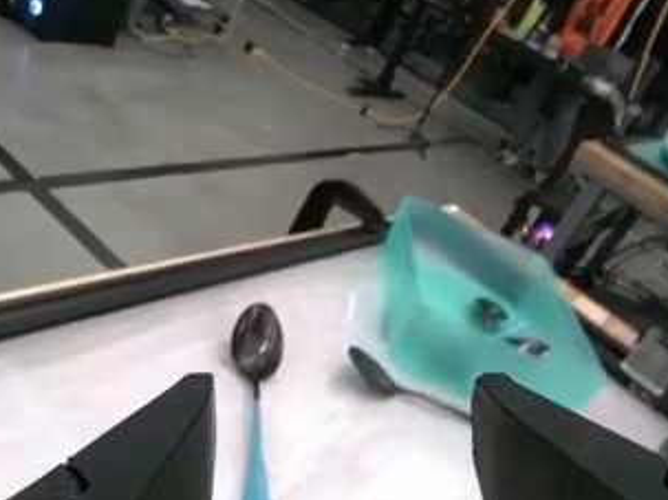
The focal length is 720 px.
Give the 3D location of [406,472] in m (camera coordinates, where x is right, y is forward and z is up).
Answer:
(0.051, 0.502, -0.157)

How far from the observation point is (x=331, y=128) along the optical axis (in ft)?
12.190

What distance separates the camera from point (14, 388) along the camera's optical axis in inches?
15.55

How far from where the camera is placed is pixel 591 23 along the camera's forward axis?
384.6cm

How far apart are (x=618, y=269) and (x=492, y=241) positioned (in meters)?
2.387

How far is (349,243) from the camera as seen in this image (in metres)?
0.759

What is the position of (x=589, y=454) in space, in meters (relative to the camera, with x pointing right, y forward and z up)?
(0.027, 0.078, -0.022)

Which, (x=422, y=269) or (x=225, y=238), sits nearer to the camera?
(x=422, y=269)

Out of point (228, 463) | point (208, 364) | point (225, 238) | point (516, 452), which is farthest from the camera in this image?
point (225, 238)

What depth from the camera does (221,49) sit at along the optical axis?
4.075 metres

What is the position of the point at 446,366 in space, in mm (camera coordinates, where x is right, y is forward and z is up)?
(93, 603, -98)

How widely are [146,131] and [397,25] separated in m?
2.858

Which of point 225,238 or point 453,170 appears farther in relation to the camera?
point 453,170

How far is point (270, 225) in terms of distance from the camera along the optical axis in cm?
251.6

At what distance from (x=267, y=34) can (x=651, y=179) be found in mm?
3273

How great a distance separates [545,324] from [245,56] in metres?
3.731

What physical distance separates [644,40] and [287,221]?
2.516m

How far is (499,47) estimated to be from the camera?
390.6 cm

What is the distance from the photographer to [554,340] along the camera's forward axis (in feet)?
2.353

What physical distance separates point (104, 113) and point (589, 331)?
2300mm

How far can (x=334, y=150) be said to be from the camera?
3.492m

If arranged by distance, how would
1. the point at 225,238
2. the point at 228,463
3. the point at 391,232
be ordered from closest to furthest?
the point at 228,463, the point at 391,232, the point at 225,238
